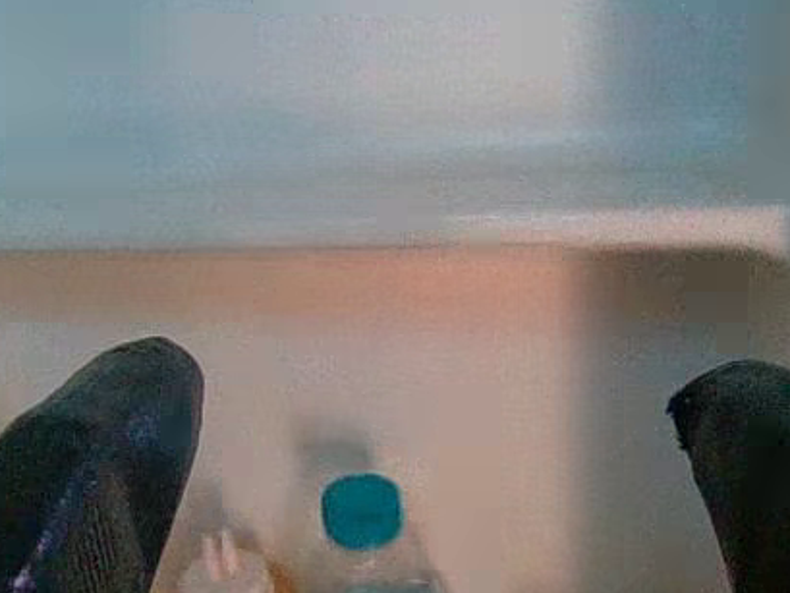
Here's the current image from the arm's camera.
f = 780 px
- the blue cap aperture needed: 0.026 m.
